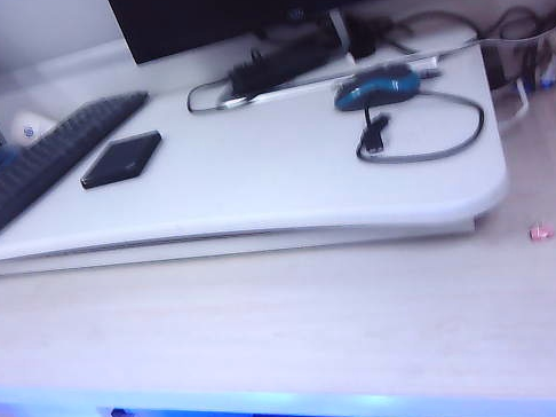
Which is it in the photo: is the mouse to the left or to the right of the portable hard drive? right
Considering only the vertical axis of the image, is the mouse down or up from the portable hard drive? up
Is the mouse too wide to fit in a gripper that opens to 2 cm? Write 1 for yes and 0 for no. 1
